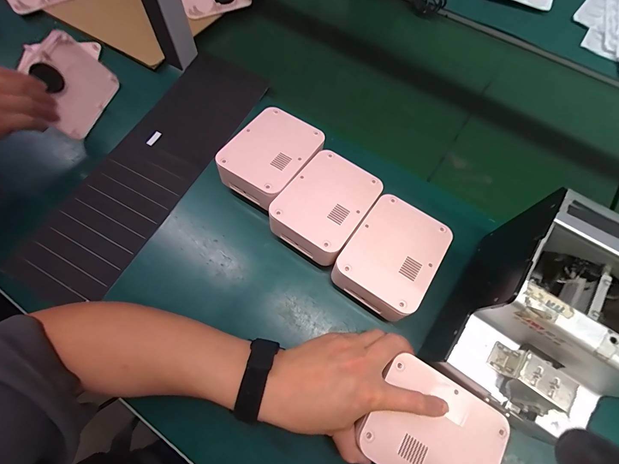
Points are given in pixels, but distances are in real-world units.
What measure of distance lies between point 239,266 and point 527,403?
0.33 m

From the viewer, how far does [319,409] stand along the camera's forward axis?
25.2 centimetres

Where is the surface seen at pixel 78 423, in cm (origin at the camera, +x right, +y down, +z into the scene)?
(-20.8, 17.2, 27.3)

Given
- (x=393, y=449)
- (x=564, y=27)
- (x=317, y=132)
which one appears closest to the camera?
(x=393, y=449)

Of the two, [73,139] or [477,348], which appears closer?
[477,348]

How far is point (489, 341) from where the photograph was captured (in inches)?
11.22

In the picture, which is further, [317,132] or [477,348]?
[317,132]

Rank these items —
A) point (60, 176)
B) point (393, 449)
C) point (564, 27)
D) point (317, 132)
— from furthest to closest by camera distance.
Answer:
1. point (564, 27)
2. point (60, 176)
3. point (317, 132)
4. point (393, 449)

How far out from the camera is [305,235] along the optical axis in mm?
345

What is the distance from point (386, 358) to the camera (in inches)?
11.25

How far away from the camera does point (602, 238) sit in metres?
0.26

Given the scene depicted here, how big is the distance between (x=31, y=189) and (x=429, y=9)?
2.538 ft

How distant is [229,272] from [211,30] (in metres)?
0.44

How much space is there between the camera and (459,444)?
0.926 feet

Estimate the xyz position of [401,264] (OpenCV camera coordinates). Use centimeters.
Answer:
(10.2, 3.6, 33.8)

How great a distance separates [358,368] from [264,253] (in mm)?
192

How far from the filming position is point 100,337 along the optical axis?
265 mm

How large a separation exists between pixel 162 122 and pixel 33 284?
0.28 m

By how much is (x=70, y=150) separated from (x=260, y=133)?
29.8 cm

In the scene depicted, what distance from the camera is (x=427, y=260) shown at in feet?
1.13

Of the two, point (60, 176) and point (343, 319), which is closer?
point (343, 319)

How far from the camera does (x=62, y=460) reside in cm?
25.7

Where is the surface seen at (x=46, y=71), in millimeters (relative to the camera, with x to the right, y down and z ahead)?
(-353, -215, 407)
